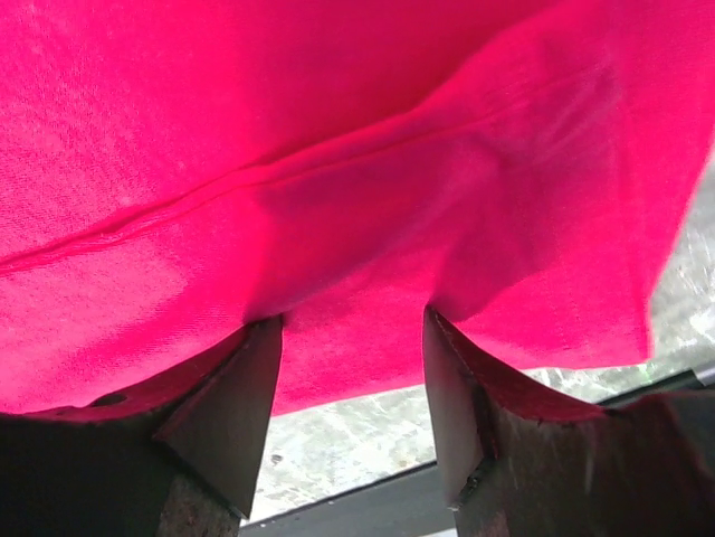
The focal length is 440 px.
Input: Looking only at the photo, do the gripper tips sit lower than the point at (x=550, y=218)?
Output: Yes
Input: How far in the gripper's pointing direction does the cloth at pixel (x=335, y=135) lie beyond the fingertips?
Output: 0.9 cm
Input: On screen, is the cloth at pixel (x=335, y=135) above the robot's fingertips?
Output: Yes
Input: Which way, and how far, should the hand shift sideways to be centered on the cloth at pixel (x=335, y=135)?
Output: Left 0.2 cm
